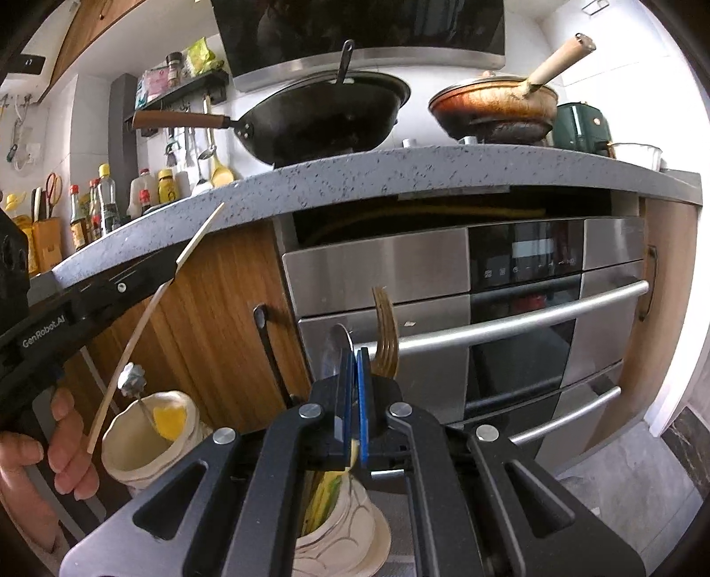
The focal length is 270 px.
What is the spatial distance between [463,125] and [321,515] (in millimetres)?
627

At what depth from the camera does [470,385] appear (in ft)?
1.100

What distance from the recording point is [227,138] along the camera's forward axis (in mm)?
715

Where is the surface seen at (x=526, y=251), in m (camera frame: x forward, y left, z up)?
(0.275, -0.209, 0.047)

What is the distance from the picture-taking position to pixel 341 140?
433 millimetres

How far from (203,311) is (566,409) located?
608 millimetres

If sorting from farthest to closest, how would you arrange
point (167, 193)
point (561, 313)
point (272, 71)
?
point (167, 193) → point (272, 71) → point (561, 313)

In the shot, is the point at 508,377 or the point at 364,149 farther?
the point at 364,149

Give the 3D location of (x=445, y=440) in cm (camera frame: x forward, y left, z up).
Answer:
(6.5, -2.6, -4.2)

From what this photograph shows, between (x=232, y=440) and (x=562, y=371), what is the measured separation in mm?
475

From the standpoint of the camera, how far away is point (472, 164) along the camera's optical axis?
219mm

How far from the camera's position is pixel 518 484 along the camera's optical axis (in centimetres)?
4.9

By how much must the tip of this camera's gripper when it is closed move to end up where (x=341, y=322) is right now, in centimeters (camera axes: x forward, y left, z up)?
(17.4, 1.3, 0.2)

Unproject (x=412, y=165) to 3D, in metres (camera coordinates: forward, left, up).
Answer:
(0.222, -0.055, 0.112)

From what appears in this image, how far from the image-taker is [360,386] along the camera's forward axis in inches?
3.72

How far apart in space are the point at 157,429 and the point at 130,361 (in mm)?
295

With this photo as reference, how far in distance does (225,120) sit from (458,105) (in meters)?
0.437

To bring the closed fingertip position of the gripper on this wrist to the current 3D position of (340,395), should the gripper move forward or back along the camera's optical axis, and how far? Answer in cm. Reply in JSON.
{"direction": "back", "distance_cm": 3.9}

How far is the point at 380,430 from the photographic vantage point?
0.075 meters

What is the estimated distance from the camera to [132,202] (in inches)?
25.00

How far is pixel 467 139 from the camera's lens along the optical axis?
0.349 m

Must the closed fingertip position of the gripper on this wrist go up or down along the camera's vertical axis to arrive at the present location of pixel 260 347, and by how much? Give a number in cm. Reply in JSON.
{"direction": "down", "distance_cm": 3.2}

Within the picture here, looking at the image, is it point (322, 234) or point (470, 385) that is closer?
point (322, 234)

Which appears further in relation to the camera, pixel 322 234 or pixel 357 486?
pixel 322 234

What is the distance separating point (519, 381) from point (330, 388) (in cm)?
36.7

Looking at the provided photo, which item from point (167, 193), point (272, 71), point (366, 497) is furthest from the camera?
point (167, 193)

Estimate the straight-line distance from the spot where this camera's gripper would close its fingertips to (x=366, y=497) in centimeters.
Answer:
9.4
